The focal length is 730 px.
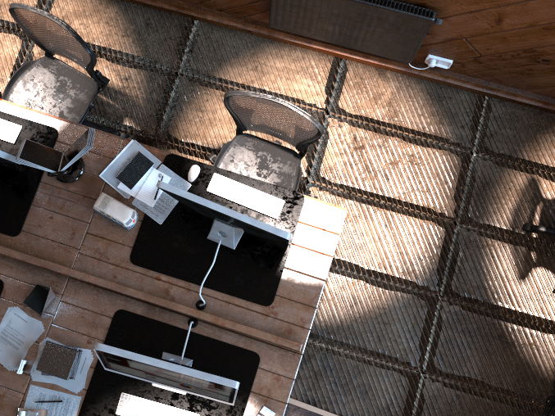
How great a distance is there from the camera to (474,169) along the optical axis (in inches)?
200

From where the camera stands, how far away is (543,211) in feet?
16.5

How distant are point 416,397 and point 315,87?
221cm

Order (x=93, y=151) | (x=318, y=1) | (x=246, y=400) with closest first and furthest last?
(x=246, y=400)
(x=93, y=151)
(x=318, y=1)

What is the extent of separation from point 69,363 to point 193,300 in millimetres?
749

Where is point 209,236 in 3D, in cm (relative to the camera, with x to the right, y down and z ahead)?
(-38, 16, 402)

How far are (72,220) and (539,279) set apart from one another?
3033 millimetres

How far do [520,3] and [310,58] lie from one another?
4.95 ft

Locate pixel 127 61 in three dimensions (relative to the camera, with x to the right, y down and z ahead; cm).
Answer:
(-107, -104, 515)

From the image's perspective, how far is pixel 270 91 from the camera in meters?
5.14

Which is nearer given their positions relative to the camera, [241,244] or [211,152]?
[241,244]

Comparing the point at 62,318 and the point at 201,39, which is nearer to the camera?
the point at 62,318

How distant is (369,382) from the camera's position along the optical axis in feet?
15.4

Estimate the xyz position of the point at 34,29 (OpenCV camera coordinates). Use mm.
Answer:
(-1442, -1056, 4266)

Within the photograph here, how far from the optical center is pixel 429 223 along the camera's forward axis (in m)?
4.97

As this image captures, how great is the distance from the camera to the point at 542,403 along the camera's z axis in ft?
15.5

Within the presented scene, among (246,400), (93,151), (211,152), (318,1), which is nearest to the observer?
(246,400)

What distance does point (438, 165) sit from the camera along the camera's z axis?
5070 millimetres

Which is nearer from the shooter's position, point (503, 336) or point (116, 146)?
point (116, 146)

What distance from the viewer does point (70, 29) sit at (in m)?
4.02

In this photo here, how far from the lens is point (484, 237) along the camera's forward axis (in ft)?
16.3

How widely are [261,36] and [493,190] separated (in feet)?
6.34

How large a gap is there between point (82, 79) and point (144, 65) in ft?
2.12
